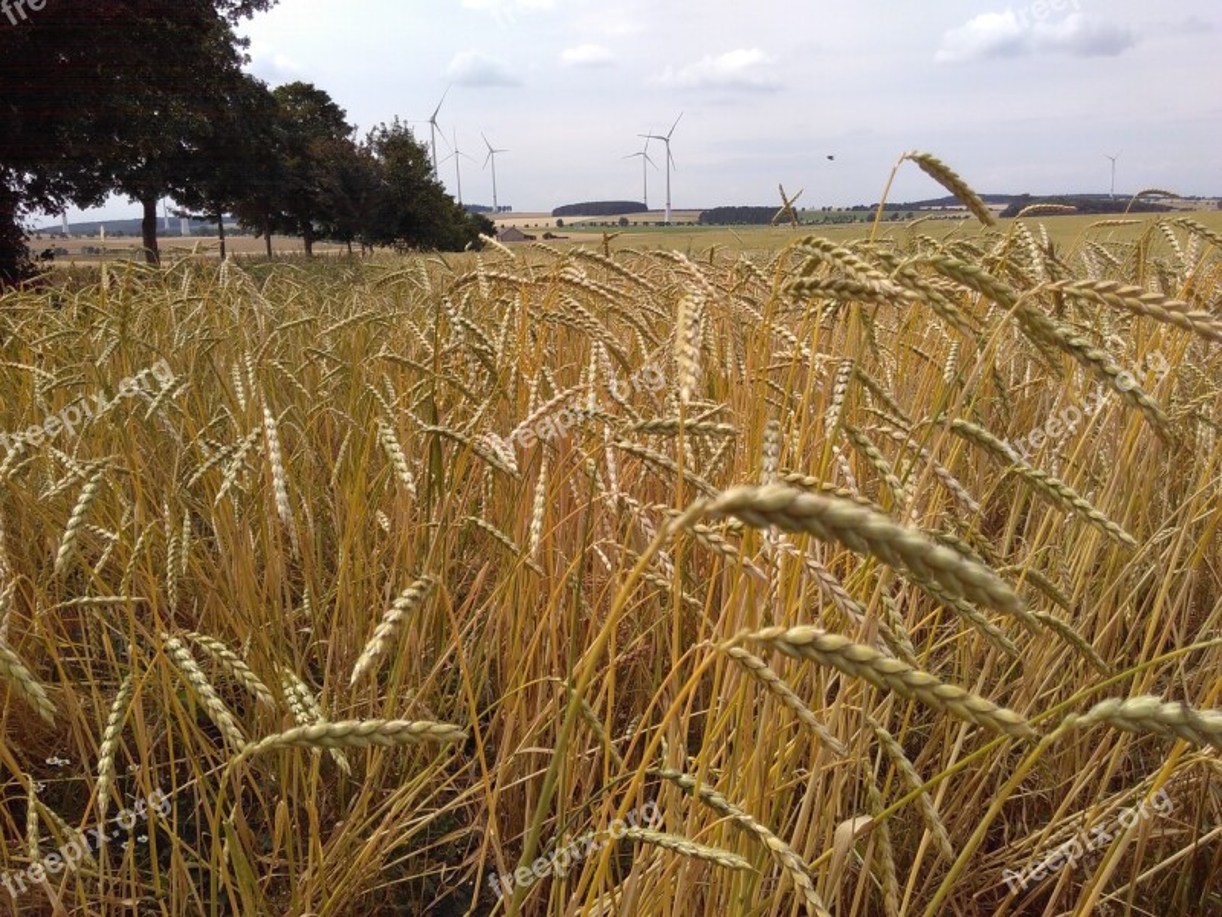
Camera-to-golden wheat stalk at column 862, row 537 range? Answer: about 33.0 centimeters
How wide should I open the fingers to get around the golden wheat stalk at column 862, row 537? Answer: about 1.3 centimeters
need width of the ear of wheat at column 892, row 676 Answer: about 1.1 centimeters
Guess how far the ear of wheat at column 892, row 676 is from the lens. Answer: about 39.5 centimeters
